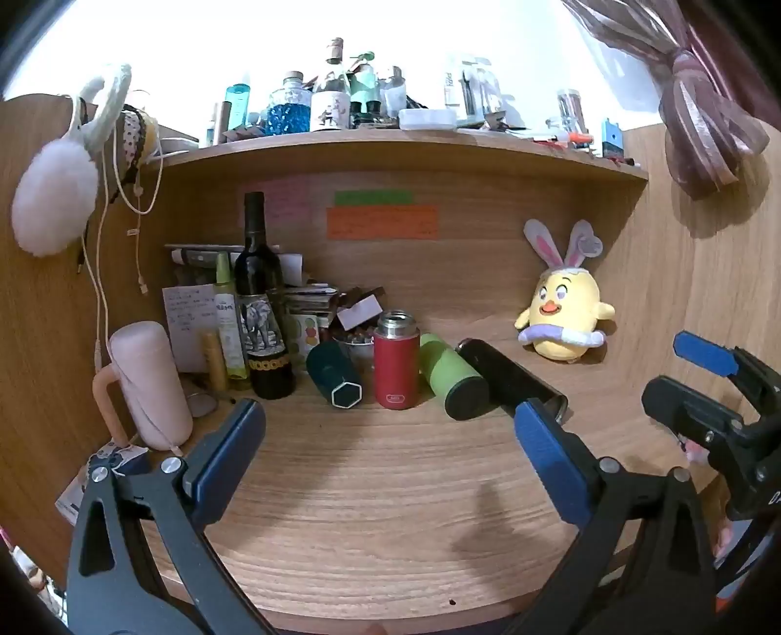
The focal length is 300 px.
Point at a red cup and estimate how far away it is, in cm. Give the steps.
Pixel: (396, 362)
Endpoints: (396, 310), (396, 410)
Apparent size = 410 - 310 = 100 px
Physical size ≈ 13.4 cm
Distance = focal length × physical size / apparent size = 300 × 13.4 / 100 = 40.2 cm
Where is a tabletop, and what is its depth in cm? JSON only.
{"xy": [391, 528], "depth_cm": 21.8}
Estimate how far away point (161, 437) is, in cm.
25.4
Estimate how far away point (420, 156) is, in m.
0.38
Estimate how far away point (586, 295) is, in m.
0.45
